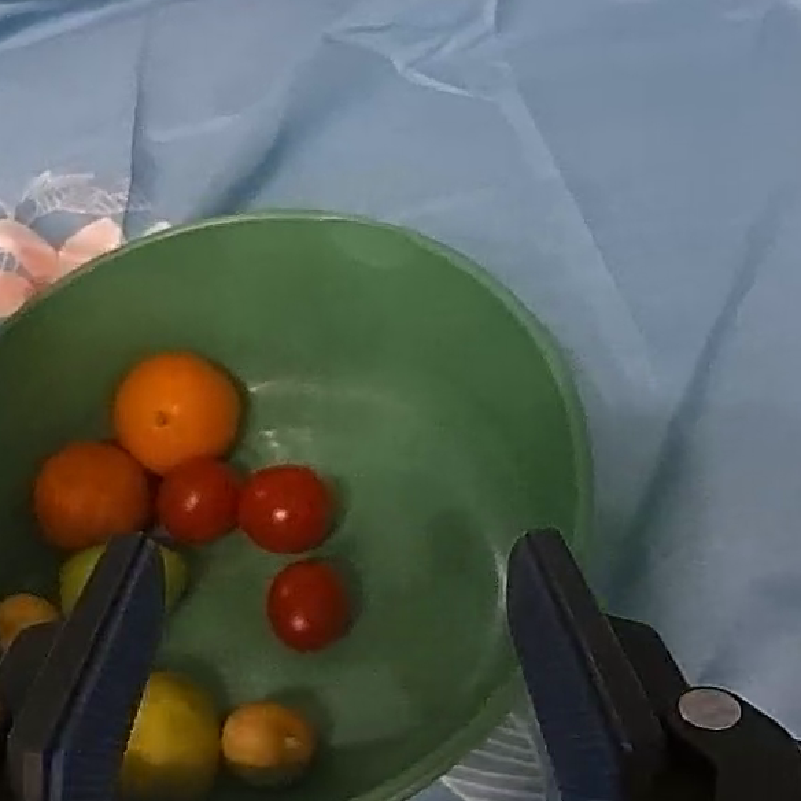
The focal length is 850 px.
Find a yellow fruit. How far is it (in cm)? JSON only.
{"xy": [266, 742], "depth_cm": 22.3}
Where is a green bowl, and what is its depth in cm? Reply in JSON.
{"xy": [381, 358], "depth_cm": 30.0}
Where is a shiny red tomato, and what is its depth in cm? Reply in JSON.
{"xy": [198, 501], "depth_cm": 28.0}
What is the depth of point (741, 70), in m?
0.446
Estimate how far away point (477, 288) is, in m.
0.255
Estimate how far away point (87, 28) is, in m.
0.553
